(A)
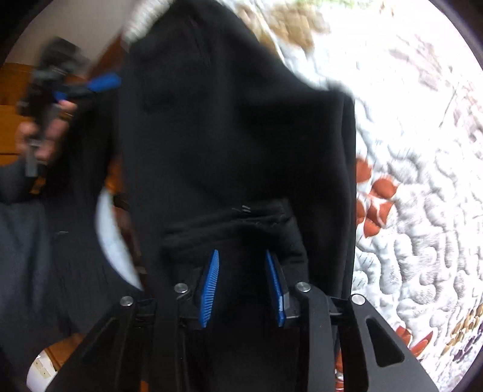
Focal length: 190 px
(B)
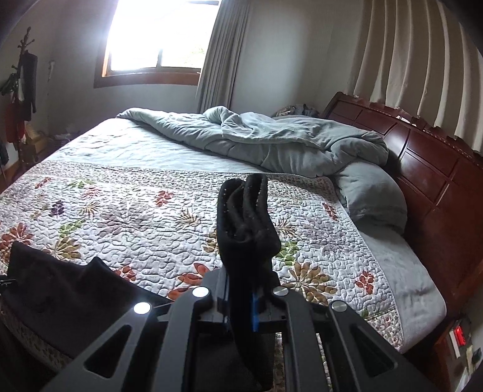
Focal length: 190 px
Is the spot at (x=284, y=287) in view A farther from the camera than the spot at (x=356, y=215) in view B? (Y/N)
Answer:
N
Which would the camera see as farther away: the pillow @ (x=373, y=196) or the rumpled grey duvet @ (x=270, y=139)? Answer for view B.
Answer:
The rumpled grey duvet
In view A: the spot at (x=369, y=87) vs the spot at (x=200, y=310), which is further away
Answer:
The spot at (x=369, y=87)
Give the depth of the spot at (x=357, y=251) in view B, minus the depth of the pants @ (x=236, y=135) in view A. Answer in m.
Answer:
0.392m
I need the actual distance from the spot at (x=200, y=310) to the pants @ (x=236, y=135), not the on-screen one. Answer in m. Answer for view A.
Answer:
~0.111m
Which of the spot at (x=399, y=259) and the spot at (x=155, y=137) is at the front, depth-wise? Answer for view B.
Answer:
The spot at (x=399, y=259)
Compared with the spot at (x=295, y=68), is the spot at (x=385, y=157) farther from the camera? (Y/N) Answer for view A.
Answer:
N
